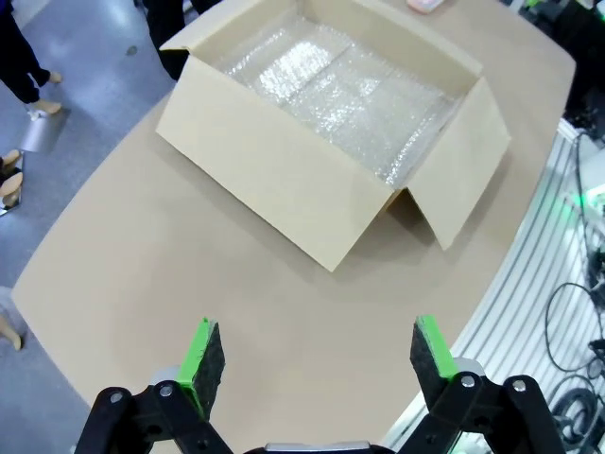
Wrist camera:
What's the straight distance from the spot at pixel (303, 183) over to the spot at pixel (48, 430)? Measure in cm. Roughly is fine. roughly 168 centimetres
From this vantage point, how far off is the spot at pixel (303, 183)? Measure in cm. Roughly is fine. roughly 41 centimetres
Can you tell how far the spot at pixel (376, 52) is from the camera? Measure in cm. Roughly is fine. roughly 53 centimetres
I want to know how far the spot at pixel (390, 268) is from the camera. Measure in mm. roughly 459 millimetres
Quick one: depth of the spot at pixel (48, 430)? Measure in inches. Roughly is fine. roughly 43 inches
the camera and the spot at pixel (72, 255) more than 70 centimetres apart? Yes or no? no
